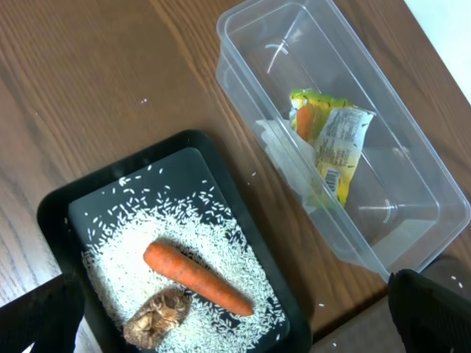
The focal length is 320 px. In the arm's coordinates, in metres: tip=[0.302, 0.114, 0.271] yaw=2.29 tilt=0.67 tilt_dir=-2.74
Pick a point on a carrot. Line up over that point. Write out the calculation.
Carrot: pixel (165, 259)
Spot straight below the gripper: (174, 245)
Error right in the image ~ -0.010 m
Error up in the image ~ -0.014 m
Image right, in the arm's axes = (cos(yaw), sin(yaw)) = (cos(2.29), sin(2.29)) = (-0.659, 0.752)
Image up, in the arm's axes = (-sin(yaw), cos(yaw)) = (-0.752, -0.659)
Move = error right * image right + error up * image up = -0.010 * (-0.659, 0.752) + (-0.014) * (-0.752, -0.659) = (0.017, 0.002) m
Goal = tip + move = (0.302, 0.114) + (0.017, 0.002) = (0.319, 0.116) m
Distance to move = sqrt(0.017**2 + 0.002**2) = 0.017 m
Lined up before moving (within 0.02 m)? 0.017 < 0.02, so yes
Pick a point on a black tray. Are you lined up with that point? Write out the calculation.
Black tray: pixel (70, 199)
Spot straight below the gripper: (174, 245)
Error right in the image ~ -0.111 m
Error up in the image ~ 0.046 m
Image right, in the arm's axes = (cos(yaw), sin(yaw)) = (cos(2.29), sin(2.29)) = (-0.659, 0.752)
Image up, in the arm's axes = (-sin(yaw), cos(yaw)) = (-0.752, -0.659)
Move = error right * image right + error up * image up = -0.111 * (-0.659, 0.752) + 0.046 * (-0.752, -0.659) = (0.039, -0.114) m
Goal = tip + move = (0.302, 0.114) + (0.039, -0.114) = (0.341, 0.000) m
Distance to move = sqrt(0.039**2 + (-0.114)**2) = 0.120 m
Lined up (within 0.02 m)? 0.120 >= 0.02, so no
